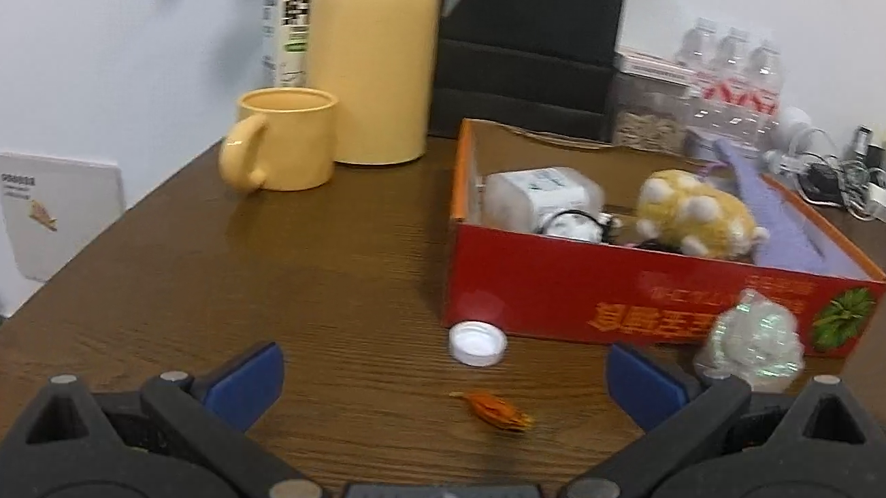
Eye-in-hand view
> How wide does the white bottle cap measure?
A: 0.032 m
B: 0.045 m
A
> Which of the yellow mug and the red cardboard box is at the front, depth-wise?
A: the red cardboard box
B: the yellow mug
A
